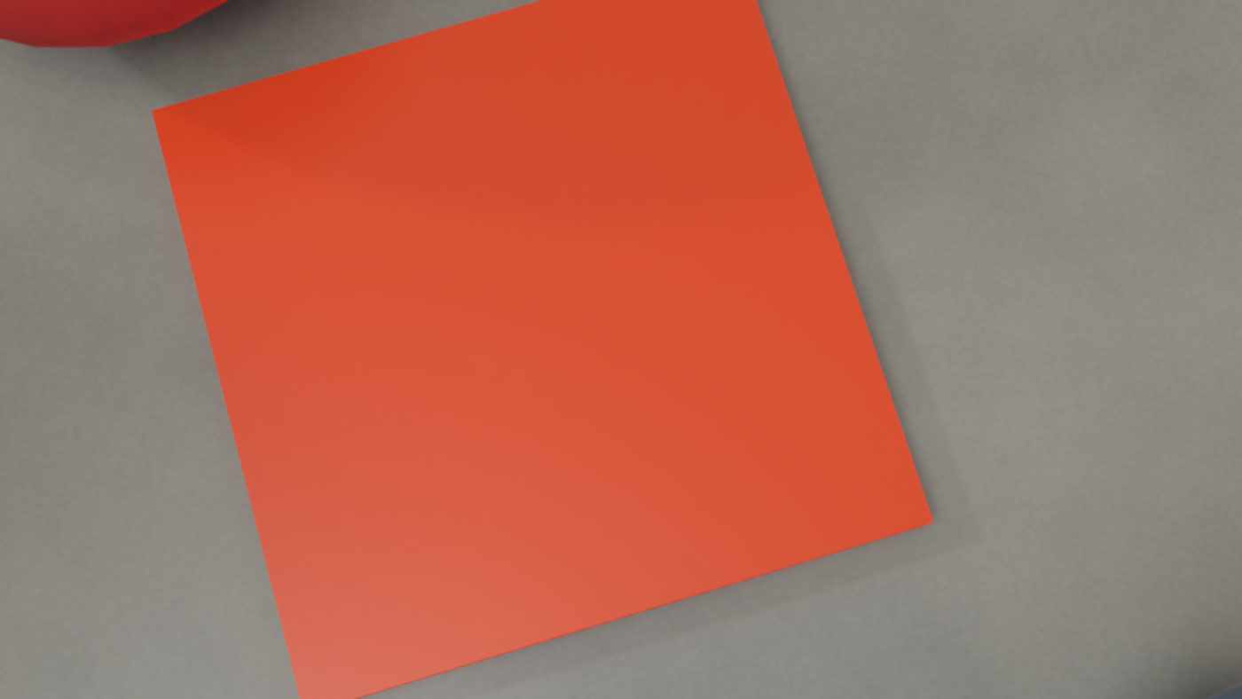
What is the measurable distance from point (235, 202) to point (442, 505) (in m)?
0.052

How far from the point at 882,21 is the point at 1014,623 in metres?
0.088

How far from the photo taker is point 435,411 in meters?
0.207

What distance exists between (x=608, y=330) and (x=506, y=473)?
0.024m

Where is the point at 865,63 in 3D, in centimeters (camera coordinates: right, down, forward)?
(3.6, -4.2, 22.1)

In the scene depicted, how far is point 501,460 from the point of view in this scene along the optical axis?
20.5 centimetres

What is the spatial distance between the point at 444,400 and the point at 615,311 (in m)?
0.026

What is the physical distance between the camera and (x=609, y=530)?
20.3cm

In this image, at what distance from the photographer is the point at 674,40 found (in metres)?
0.217

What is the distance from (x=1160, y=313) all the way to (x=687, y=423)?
69 millimetres

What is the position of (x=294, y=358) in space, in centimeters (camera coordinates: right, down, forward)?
(-4.5, 0.1, 20.8)

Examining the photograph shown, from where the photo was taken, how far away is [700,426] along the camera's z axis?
206 millimetres

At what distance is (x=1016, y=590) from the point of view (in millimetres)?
206

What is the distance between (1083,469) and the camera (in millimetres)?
209

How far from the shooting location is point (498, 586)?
0.202 meters

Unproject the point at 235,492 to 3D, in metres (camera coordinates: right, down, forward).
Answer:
(-0.053, 0.020, 0.209)

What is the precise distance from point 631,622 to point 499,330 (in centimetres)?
4.4

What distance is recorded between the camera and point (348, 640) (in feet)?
0.659
